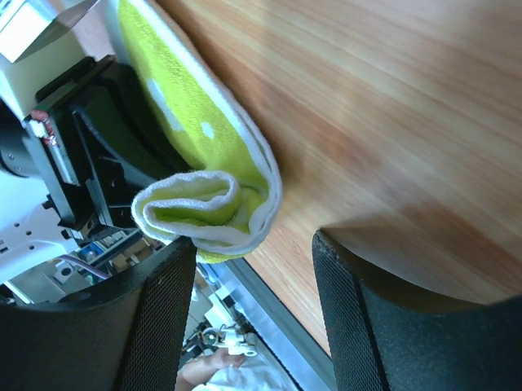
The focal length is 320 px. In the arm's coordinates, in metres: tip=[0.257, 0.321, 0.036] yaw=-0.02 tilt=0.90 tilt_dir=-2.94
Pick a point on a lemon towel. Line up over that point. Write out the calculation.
Lemon towel: pixel (223, 204)
Going straight down, the gripper lands at: (292, 209)
Gap right in the image ≈ -0.010 m
Gap up in the image ≈ 0.028 m
Image right, in the arm's axes = (cos(yaw), sin(yaw)) = (cos(-0.02), sin(-0.02)) = (1.000, -0.020)
Image up, in the arm's axes = (-sin(yaw), cos(yaw)) = (0.020, 1.000)
Move = gap right × image right + gap up × image up = -0.010 × (1.000, -0.020) + 0.028 × (0.020, 1.000) = (-0.009, 0.028) m
Target = tip + move = (0.257, 0.321) + (-0.009, 0.028) = (0.248, 0.349) m
Distance to move = √((-0.009)² + 0.028²) = 0.029 m
Lined up before the move (within 0.02 m)? 0.029 ≥ 0.02, so no
